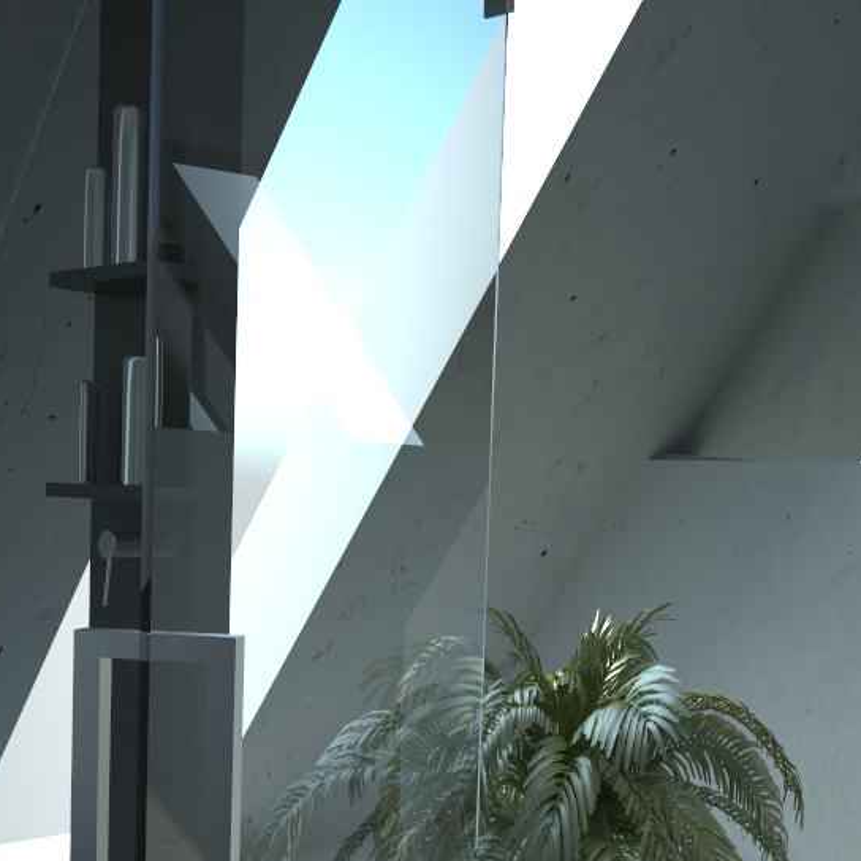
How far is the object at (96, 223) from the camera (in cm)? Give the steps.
Opposite edges: (97, 167), (94, 267)
Real size ≈ 14.0 cm
Size in the image = √((97 − 94)² + (267 − 167)²) = 100 px
Focal length ≈ 1400 px
Distance = focal length × real size / size in the image = 1400 × 14.0 / 100 = 196.0 cm
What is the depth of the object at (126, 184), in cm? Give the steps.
Opposite edges: (129, 105), (127, 264)
Real size ≈ 21.6 cm
Size in the image = √((129 − 127)² + (264 − 105)²) = 159 px
Distance = focal length × real size / size in the image = 1400 × 21.6 / 159 = 190.2 cm
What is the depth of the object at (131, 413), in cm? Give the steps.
Opposite edges: (135, 355), (131, 485)
Real size ≈ 17.7 cm
Size in the image = √((135 − 131)² + (485 − 355)²) = 130 px
Distance = focal length × real size / size in the image = 1400 × 17.7 / 130 = 190.6 cm
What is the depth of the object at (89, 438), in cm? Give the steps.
Opposite edges: (88, 380), (86, 484)
Real size ≈ 14.7 cm
Size in the image = √((88 − 86)² + (484 − 380)²) = 104 px
Distance = focal length × real size / size in the image = 1400 × 14.7 / 104 = 197.9 cm
